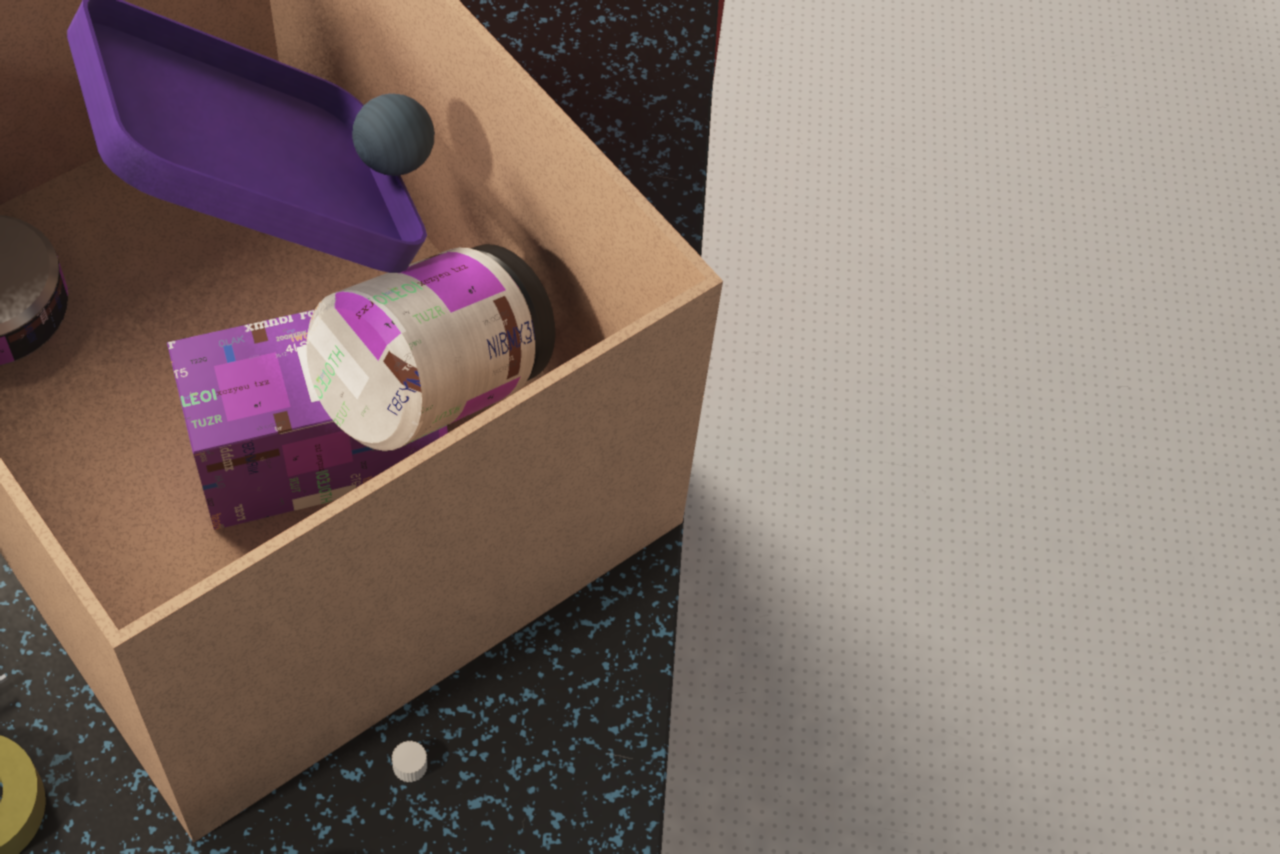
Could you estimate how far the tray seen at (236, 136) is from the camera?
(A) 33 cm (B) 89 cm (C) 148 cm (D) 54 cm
B
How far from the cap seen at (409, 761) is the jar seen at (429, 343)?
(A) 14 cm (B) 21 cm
B
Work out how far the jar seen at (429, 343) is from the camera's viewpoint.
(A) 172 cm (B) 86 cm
B
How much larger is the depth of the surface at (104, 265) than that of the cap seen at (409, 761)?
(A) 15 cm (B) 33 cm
A
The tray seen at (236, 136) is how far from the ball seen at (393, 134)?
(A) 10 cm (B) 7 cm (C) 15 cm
B
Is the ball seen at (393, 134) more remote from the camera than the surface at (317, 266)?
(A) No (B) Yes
A
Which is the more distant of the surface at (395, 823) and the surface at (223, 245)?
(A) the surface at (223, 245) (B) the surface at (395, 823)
A
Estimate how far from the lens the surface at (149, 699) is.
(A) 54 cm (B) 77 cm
B
